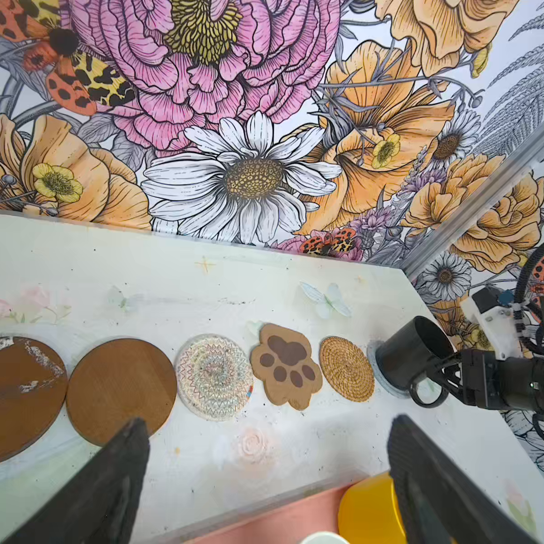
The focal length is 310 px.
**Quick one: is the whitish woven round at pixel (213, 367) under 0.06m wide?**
Nope.

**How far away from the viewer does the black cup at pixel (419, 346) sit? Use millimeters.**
479mm.

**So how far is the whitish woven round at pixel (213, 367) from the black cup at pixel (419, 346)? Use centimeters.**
32cm.

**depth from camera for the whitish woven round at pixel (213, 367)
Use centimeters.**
40cm.

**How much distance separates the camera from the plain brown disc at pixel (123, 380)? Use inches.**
13in.

